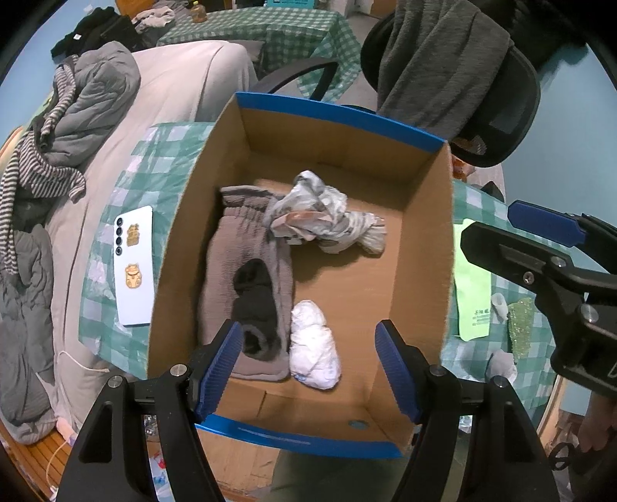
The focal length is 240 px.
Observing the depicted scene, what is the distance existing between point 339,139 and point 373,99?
4.373 ft

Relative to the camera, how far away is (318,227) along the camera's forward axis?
0.219 m

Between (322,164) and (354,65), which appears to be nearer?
(322,164)

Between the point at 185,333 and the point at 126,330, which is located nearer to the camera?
the point at 185,333

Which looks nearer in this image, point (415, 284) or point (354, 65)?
point (415, 284)

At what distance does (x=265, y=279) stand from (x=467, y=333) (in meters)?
0.285

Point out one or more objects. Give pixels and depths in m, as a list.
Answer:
- cardboard box (420, 247): 0.226 m
- white phone (133, 267): 0.256 m
- folded grey-brown garment (235, 247): 0.220 m
- knotted patterned cloth (324, 218): 0.215 m
- black rolled sock (257, 301): 0.211 m

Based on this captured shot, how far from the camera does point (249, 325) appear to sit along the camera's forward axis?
191mm

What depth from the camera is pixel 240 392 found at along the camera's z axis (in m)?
0.223

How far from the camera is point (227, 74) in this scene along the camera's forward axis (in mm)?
698

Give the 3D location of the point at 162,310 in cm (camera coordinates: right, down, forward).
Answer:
(-11.8, 4.1, 16.4)

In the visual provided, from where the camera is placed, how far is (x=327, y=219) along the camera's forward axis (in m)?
0.217

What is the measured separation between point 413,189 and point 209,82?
85.4 centimetres

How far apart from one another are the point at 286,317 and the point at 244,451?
1028mm

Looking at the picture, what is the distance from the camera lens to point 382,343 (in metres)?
0.104

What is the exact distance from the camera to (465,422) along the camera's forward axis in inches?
9.47

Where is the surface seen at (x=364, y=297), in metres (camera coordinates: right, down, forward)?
(0.068, 0.043, 0.270)

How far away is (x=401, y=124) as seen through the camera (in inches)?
7.44
